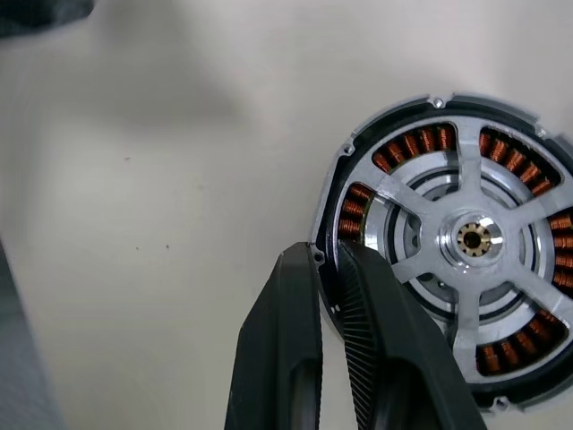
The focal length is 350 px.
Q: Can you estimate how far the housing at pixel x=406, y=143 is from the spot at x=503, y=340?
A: 5.9 cm
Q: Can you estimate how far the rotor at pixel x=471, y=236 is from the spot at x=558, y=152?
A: 3.5 cm
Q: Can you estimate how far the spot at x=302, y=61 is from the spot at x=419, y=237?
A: 10.7 cm
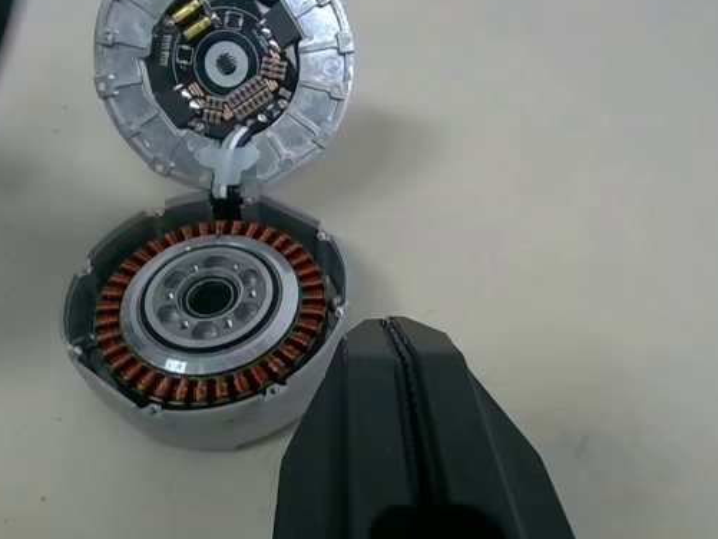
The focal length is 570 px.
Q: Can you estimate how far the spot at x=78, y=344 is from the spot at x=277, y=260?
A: 7.1 cm
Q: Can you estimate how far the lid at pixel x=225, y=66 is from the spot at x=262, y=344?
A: 10.5 cm
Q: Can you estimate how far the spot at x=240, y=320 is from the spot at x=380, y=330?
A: 10.6 cm
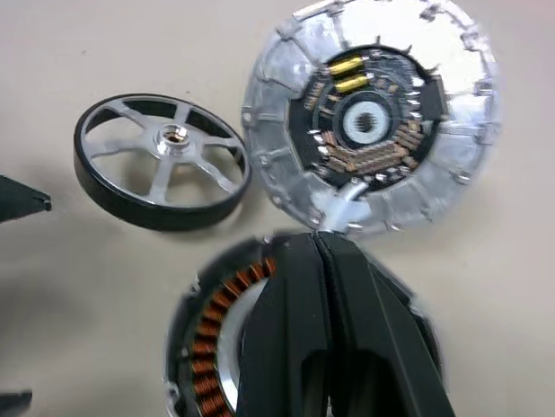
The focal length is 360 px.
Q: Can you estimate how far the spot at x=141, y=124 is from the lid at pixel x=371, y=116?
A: 10.7 cm
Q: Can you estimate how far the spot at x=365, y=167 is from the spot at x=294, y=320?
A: 9.5 cm
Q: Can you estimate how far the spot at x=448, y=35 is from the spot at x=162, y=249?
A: 14.6 cm
